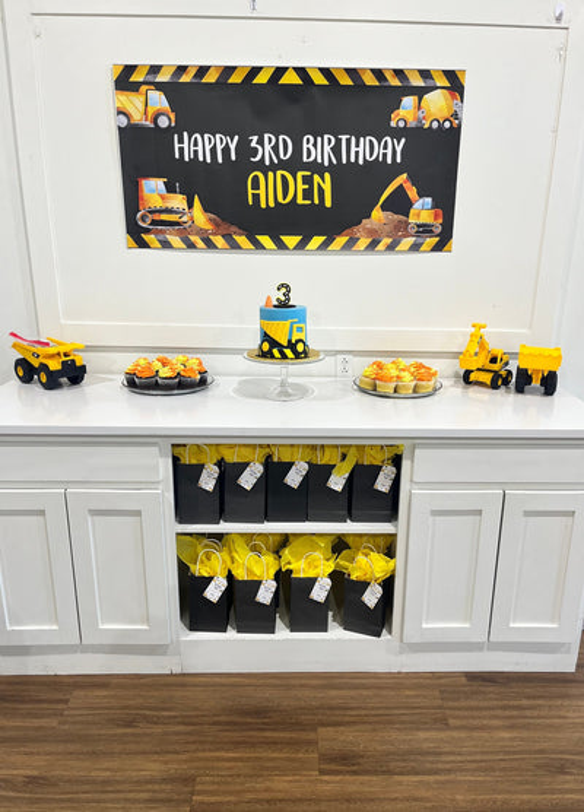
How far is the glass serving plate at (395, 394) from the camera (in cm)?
190.6
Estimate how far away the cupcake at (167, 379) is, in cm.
190.1
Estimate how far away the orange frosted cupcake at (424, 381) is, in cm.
191.9
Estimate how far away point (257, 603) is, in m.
1.87
